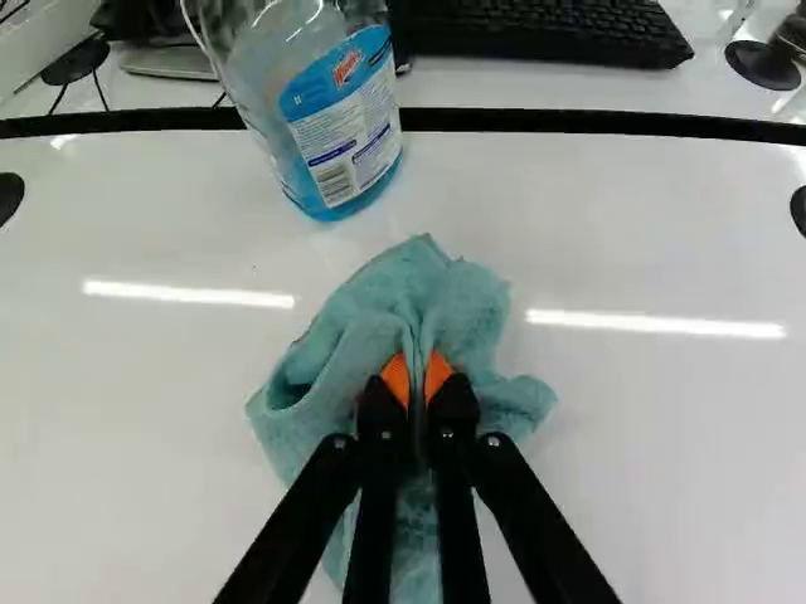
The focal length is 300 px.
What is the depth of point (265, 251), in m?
0.26
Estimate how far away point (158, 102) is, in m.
0.32
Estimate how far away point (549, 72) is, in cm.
32.0
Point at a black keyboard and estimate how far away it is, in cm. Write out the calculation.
Location: (542, 28)
Opposite edges: (402, 35), (681, 35)
Apparent size = 681 − 402 = 279 px
Real size ≈ 29.6 cm
Distance = focal length × real size / apparent size = 300 × 29.6 / 279 = 31.8 cm
